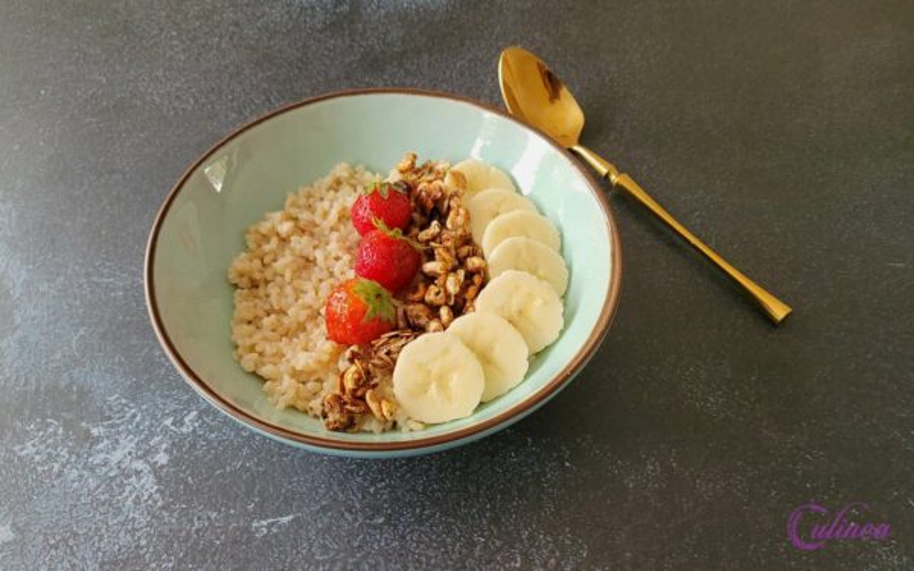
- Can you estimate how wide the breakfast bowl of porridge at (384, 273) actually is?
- 185 mm
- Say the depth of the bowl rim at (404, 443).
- 322 mm
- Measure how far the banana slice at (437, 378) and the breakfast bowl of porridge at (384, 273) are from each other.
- 58 mm
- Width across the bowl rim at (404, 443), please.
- 160 mm
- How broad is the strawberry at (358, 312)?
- 26 mm
